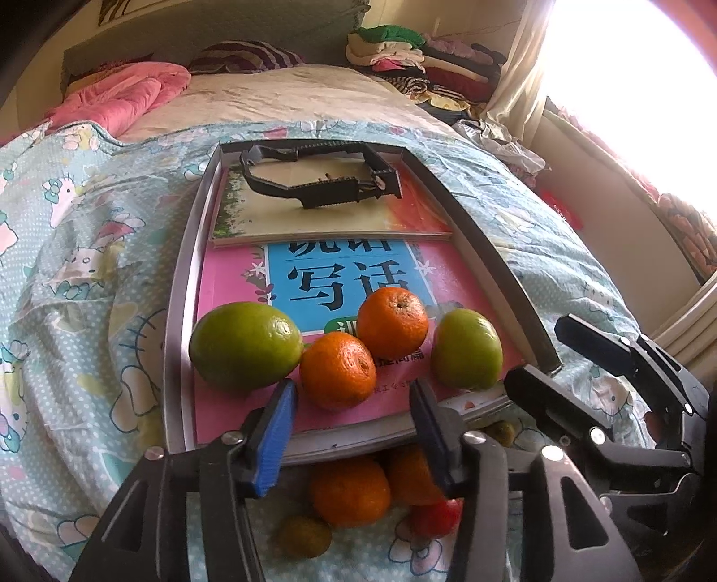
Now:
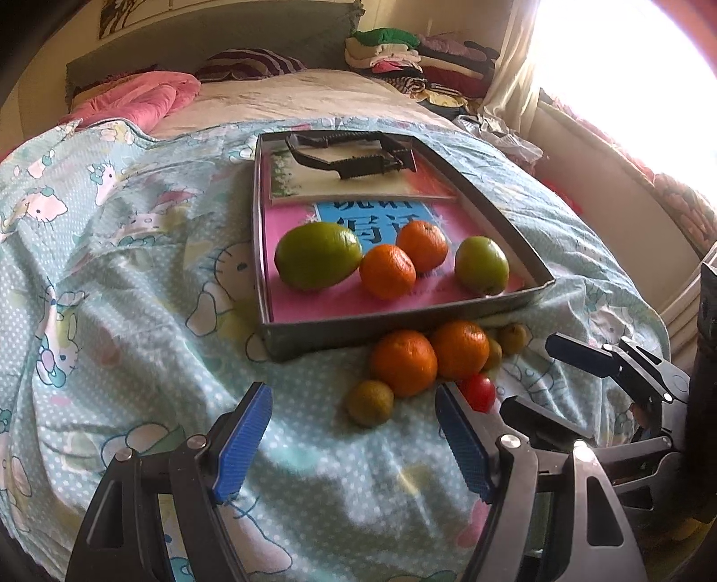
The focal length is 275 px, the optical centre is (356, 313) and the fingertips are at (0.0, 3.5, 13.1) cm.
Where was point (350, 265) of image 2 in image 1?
[283, 368]
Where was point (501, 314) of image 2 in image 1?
[483, 417]
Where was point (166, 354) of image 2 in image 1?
[86, 468]
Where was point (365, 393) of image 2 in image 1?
[295, 536]
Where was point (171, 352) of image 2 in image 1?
[89, 468]
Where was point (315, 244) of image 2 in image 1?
[233, 342]
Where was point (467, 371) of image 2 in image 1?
[427, 503]
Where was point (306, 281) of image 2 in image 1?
[228, 384]
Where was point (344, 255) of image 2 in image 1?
[272, 359]
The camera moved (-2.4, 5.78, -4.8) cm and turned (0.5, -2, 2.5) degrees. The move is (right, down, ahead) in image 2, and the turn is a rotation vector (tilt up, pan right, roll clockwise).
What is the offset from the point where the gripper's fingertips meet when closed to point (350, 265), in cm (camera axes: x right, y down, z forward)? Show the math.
In image 1: (283, 368)
Lens distortion: small
Without the rotation = (283, 368) rotated by (-0.5, 2, -2.5) degrees = (296, 373)
Parallax in y = 373 - 265 = 108 px
Pixels from centre = 373 - 313 = 60 px
Depth = (focal length × move down - pixels from centre × move ahead) / parallax = (275 × 5.78 - 60 × (-4.8)) / 108 = (1589.5 - (-288)) / 108 = 1877.5 / 108 = 17.4 cm
Right of the camera = (x - centre x) × depth / focal length = (350 - 356) × 17.4 / 275 = -0.4 cm
Down from the camera = (y - centre y) × depth / focal length = (265 - 313) × 17.4 / 275 = -3.0 cm
From the fingertips = (right, down, depth) - fingertips = (-0.4, -3.0, 17.4) - (0.0, 3.5, 13.1) = (-0.4, -6.5, 4.3) cm
Between the fingers? no
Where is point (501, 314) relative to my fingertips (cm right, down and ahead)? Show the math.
In image 1: (483, 417)
Lens distortion: too large to triangulate
Depth ≈ 19.0 cm
Right of the camera ≈ 11.1 cm
Down from the camera ≈ 0.1 cm
From the fingertips = (right, down, depth) - fingertips = (11.1, 0.1, 19.0) - (0.0, 3.5, 13.1) = (11.1, -3.4, 5.9) cm
Between the fingers? no
